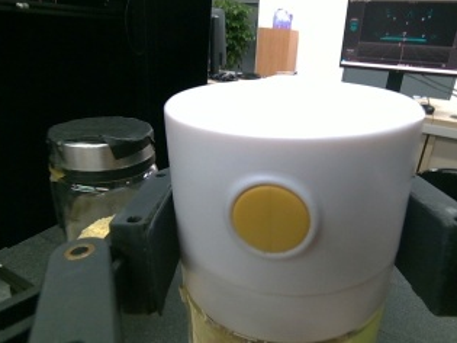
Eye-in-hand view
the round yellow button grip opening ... 1.5 cm
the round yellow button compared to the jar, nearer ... the round yellow button
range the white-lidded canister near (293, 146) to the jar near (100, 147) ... 13.1 cm
